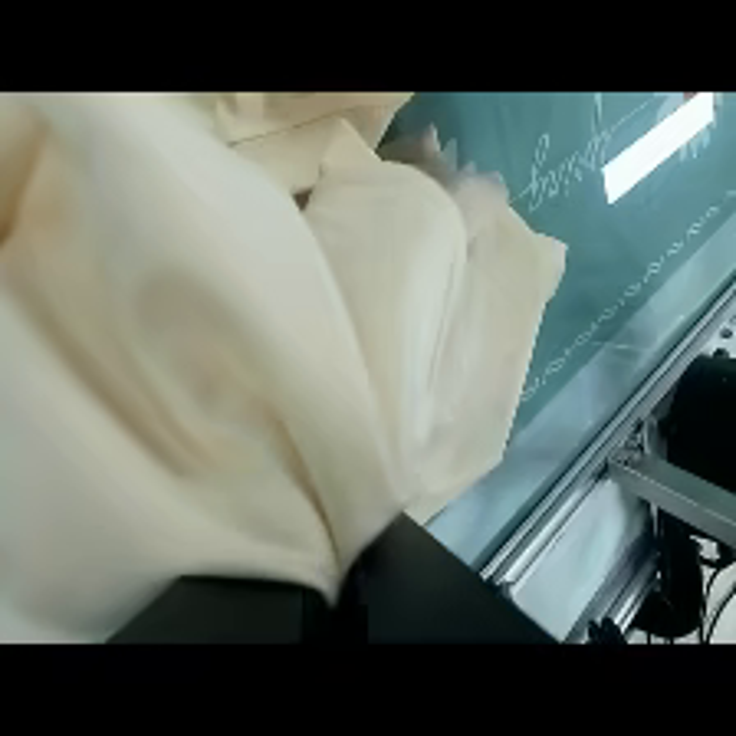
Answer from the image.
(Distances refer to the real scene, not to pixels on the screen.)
Operator: how far away is point [642, 494] from point [609, 225]
Robot: Estimated: 18.4 cm.
Operator: Of the two, point [560, 487] and point [668, 622], which is closest to the camera?
Robot: The nearer one is point [560, 487].
Operator: Depth estimate for point [524, 441], please.
Robot: The camera is 48.3 cm from point [524, 441].
Operator: Distance of point [517, 593] from the lens?
Robot: It's 48.4 cm away.
